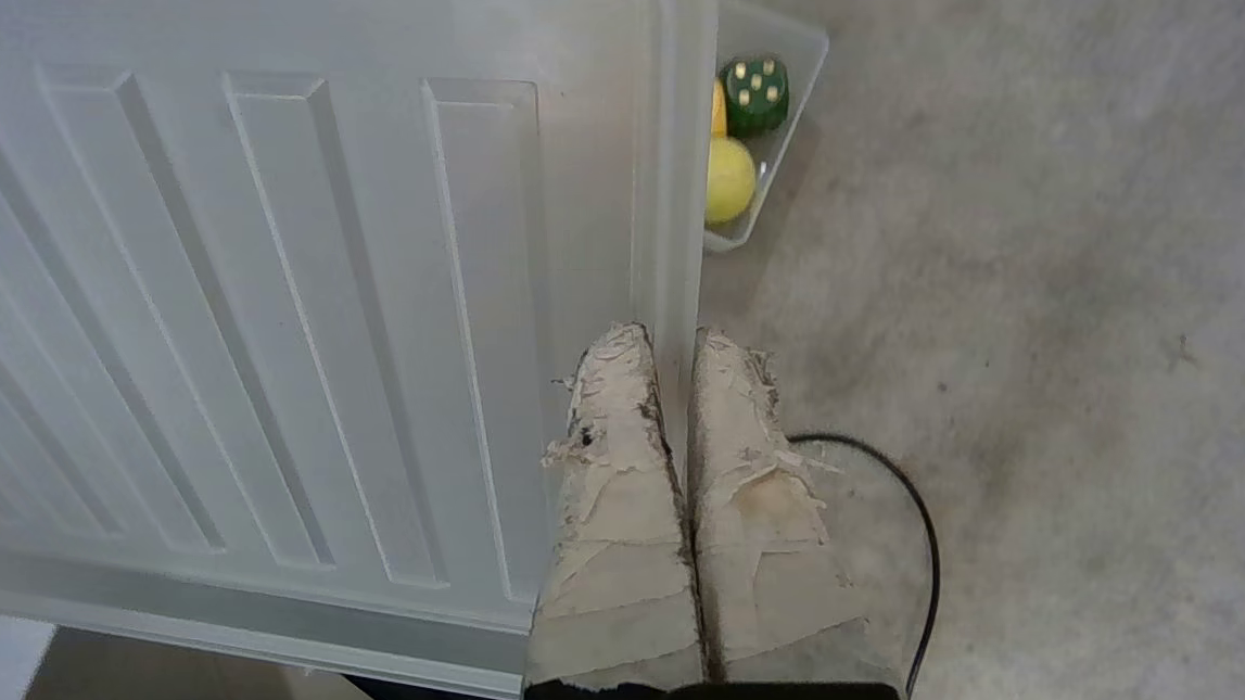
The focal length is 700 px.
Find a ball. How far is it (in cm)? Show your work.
Pixel: (728, 178)
Edge pixels: (729, 221), (733, 139)
Span in the image = sqrt((733 - 729)^2 + (221 - 139)^2) = 82 px
Actual span ≈ 6.2 cm
Distance = focal length * actual span / span in the image = 700 * 6.2 / 82 = 52.9 cm
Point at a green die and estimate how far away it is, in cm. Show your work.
Pixel: (758, 96)
Edge pixels: (749, 56), (765, 135)
Span in the image = sqrt((765 - 749)^2 + (135 - 56)^2) = 81 px
Actual span ≈ 5.9 cm
Distance = focal length * actual span / span in the image = 700 * 5.9 / 81 = 51.0 cm
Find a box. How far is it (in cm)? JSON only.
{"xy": [809, 48], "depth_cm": 51.7}
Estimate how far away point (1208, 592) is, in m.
0.547
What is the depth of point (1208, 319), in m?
0.556
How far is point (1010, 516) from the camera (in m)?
0.553
